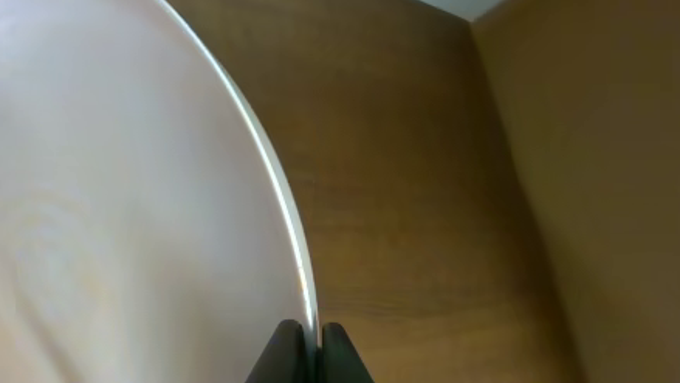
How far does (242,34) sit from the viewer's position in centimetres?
47.2

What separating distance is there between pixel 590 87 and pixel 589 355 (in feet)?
1.106

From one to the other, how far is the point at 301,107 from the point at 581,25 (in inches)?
16.86

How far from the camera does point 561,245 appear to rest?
67.9cm

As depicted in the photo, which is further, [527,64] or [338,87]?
[527,64]

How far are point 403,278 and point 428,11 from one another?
0.427m

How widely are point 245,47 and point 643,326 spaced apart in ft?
1.793

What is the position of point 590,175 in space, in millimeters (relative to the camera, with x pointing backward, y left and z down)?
(-657, -318, -21)

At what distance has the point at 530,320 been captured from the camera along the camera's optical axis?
0.619m

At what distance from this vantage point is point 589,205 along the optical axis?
65.7cm

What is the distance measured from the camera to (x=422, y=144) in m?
0.601

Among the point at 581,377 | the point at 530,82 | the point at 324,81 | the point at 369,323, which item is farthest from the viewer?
the point at 530,82

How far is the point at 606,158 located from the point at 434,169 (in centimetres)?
22.8

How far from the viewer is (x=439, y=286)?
20.86 inches

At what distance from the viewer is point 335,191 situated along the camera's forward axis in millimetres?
479

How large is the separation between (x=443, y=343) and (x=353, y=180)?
7.11 inches

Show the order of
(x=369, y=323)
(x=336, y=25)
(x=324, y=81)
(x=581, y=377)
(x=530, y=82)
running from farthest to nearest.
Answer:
1. (x=530, y=82)
2. (x=581, y=377)
3. (x=336, y=25)
4. (x=324, y=81)
5. (x=369, y=323)

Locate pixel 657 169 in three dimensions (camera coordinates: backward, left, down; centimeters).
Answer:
(-60.7, -37.0, -2.6)

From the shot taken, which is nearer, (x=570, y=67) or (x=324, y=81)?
(x=324, y=81)

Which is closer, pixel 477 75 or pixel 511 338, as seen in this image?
pixel 511 338

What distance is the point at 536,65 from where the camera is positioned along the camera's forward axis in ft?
2.350

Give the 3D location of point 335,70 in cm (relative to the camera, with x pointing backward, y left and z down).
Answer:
(-54.6, 0.6, -13.3)

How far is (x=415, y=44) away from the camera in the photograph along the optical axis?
0.676m
